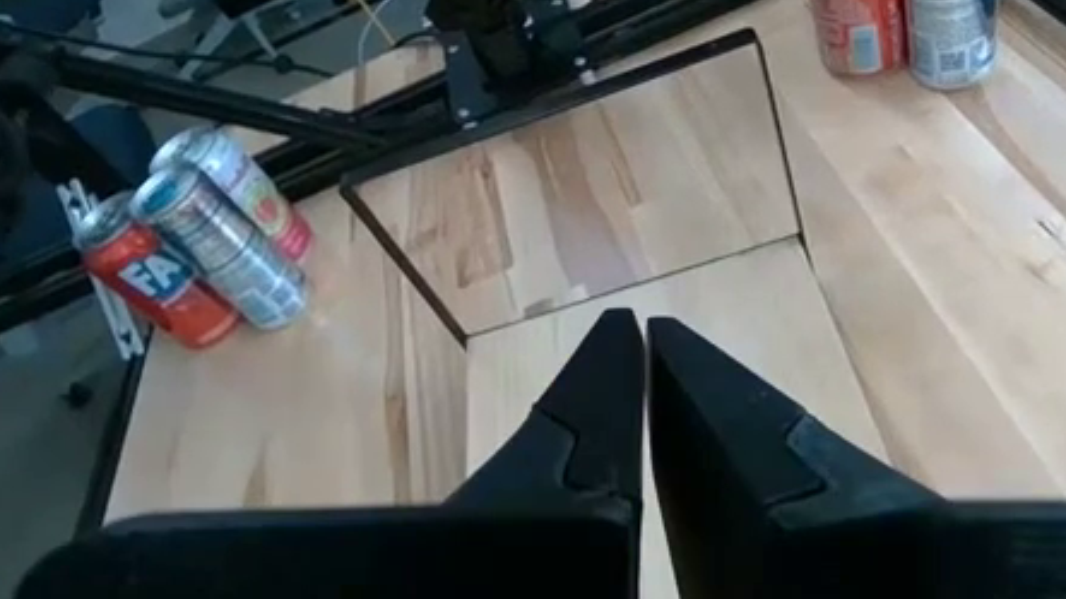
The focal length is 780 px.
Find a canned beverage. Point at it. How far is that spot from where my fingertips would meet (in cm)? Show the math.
Where the fingertips would meet: at (660, 341), depth: about 10.9 cm
Canned beverage: at (181, 205), depth: about 51.2 cm
Ahead = object depth - fingertip depth = 51.2 - 10.9 = 40.3 cm
Right of the fingertips: about -27.7 cm
Down from the fingertips: about -2.1 cm
Distance = sqrt(ahead^2 + right^2 + down^2) = sqrt(40.3^2 + (-27.7)^2 + (-2.1)^2) = 48.9 cm
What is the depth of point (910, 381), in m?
0.396
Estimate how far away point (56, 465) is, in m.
1.856
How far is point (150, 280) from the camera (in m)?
0.545
